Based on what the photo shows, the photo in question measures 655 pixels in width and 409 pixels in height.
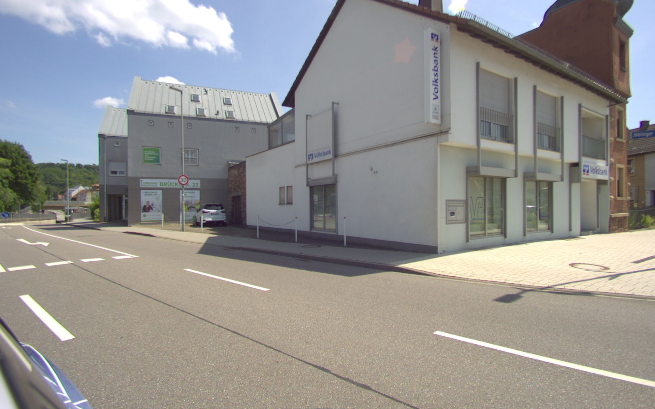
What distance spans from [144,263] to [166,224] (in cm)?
1885

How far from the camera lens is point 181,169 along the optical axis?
2698cm

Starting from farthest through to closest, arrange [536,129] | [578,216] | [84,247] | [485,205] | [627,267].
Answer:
[578,216]
[84,247]
[536,129]
[485,205]
[627,267]

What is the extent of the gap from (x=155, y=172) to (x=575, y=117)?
2636 cm

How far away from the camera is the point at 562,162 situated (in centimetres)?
1384

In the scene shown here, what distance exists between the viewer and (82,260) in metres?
9.55

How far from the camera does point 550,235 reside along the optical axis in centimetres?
1320

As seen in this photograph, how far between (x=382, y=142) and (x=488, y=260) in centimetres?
497

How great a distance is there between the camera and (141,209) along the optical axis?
85.2 feet

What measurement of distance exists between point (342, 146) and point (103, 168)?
30.7 metres

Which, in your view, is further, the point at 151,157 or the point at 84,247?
the point at 151,157

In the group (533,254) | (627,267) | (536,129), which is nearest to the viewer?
(627,267)

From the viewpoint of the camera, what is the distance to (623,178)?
16978mm

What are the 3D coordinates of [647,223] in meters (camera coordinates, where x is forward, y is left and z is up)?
(18.79, -17.94, -1.06)

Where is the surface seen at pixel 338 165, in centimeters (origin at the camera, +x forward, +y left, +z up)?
(1354, -64, 147)

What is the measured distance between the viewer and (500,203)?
453 inches

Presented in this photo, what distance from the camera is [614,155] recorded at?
1620cm

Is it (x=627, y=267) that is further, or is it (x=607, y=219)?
(x=607, y=219)

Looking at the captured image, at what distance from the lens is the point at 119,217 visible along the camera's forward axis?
1637 inches

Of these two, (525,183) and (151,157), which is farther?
(151,157)

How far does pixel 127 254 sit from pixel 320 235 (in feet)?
23.9

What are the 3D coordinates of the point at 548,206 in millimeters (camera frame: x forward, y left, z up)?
(13423, -8920, -124)

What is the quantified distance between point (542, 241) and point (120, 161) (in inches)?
1440
